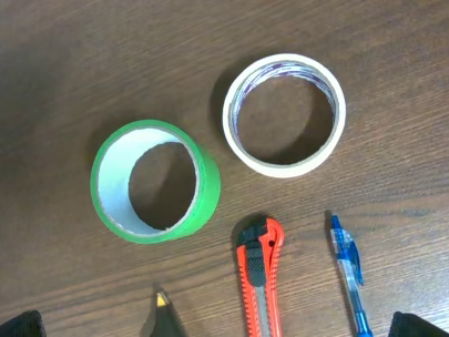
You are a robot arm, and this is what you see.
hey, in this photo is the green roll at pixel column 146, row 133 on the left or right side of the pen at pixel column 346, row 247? Left
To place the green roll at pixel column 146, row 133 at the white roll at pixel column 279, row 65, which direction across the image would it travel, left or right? Right
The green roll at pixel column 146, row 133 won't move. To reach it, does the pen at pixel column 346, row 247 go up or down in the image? Up
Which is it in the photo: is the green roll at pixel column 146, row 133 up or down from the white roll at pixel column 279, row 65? Down
